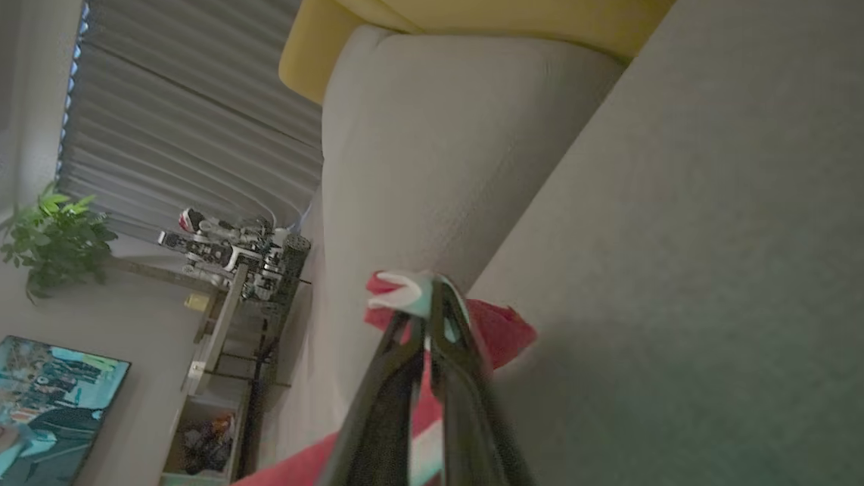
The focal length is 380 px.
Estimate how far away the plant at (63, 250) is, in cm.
278.5
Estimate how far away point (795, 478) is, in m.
0.11
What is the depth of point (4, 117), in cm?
273.3
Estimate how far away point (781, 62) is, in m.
0.16
